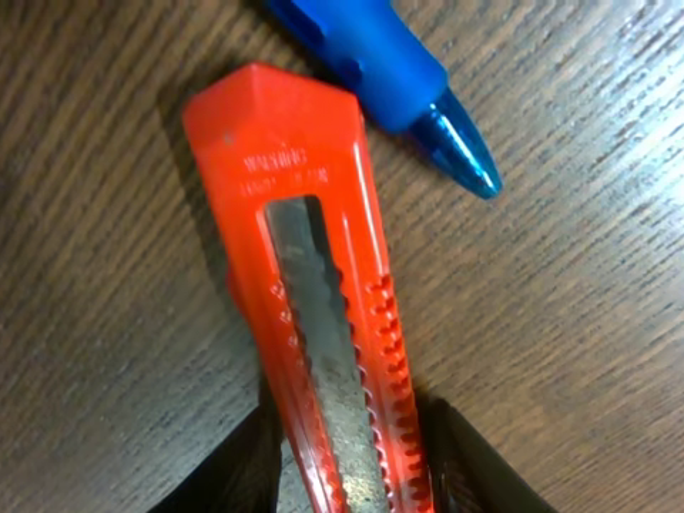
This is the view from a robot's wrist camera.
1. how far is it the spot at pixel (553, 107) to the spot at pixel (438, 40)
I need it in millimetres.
20 millimetres.
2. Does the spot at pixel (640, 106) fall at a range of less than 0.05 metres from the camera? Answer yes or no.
No.
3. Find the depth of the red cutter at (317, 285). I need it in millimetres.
73 millimetres.
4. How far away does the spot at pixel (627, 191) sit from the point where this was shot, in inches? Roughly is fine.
3 inches.
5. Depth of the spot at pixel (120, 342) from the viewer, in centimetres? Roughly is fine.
9 centimetres.
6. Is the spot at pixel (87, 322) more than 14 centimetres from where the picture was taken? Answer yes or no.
No.
